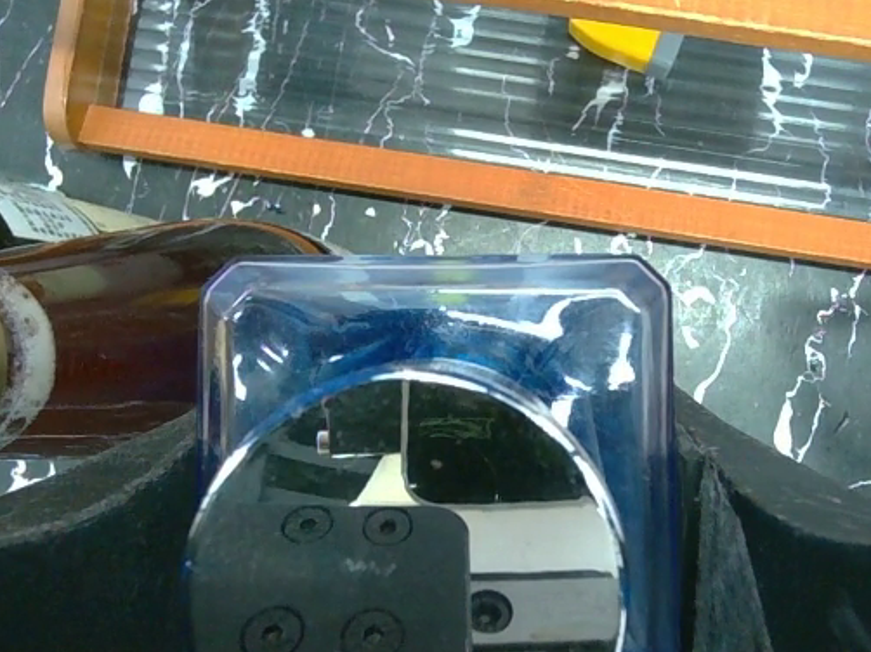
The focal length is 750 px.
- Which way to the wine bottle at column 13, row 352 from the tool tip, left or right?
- My answer: left.
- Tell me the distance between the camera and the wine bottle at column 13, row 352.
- Around 10.6 cm.
